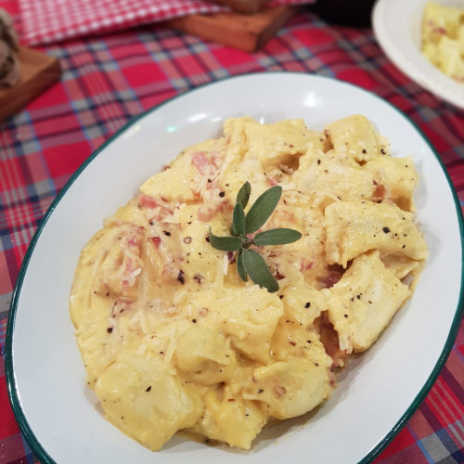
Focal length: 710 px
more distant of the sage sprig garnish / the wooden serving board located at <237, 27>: the wooden serving board
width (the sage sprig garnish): 5cm
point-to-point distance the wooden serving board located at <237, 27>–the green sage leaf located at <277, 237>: 33cm
